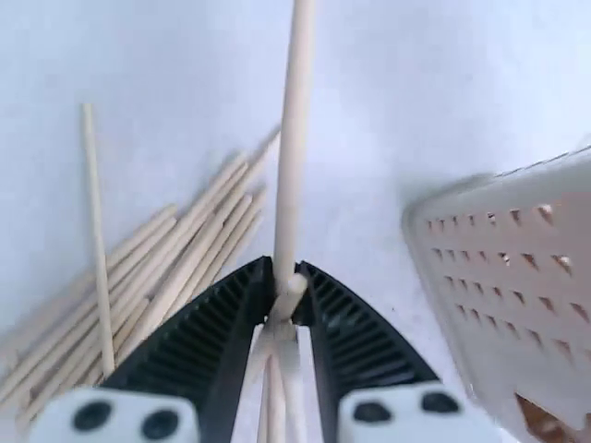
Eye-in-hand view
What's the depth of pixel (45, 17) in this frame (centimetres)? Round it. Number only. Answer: 25
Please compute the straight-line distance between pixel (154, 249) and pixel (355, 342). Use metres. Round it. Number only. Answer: 0.18
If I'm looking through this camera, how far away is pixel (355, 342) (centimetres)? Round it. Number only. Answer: 10
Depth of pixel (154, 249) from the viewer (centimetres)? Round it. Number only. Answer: 25
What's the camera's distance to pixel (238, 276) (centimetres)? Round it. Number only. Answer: 13
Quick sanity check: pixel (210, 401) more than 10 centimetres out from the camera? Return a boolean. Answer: false
